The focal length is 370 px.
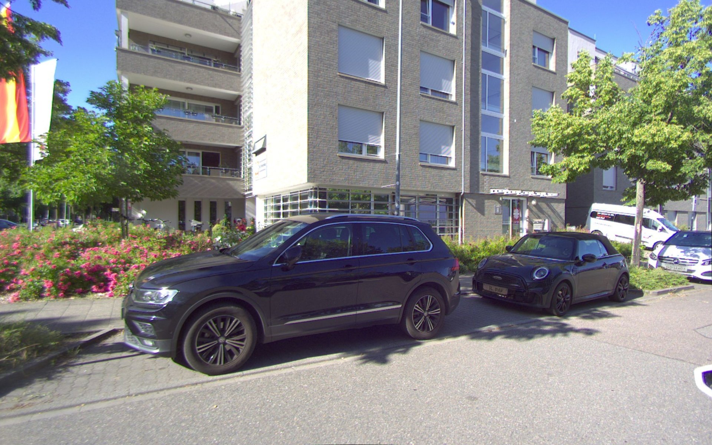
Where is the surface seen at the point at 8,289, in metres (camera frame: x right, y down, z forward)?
(-6.13, 1.08, 6.38)

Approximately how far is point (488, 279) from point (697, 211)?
1730 inches

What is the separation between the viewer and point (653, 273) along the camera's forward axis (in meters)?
9.70

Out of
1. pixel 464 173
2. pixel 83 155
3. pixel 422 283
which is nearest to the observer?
pixel 422 283

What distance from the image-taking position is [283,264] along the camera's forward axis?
13.1 ft

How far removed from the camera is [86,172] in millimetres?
8635

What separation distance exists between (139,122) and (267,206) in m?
8.83

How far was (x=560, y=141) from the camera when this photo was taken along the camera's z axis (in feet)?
37.2

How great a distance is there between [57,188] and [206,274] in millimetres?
8406

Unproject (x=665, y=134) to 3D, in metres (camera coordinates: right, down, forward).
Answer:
(7.06, -1.99, 8.39)

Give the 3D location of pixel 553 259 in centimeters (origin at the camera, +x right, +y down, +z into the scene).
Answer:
(364, 62, 684)

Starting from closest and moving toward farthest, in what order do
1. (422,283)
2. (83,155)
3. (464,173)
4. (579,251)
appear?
(422,283) < (579,251) < (83,155) < (464,173)

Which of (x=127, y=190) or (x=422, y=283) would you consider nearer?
(x=422, y=283)

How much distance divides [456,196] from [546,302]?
430 inches

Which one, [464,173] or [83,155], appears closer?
[83,155]

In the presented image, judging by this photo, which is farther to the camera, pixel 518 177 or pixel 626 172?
pixel 518 177

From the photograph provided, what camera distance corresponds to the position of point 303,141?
1284 centimetres

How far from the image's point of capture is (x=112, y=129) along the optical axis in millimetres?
9758

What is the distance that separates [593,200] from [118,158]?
2889 centimetres

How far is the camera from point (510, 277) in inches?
268

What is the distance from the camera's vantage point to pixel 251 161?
738 inches

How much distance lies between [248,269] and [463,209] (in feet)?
47.6

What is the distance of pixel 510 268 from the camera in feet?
22.3
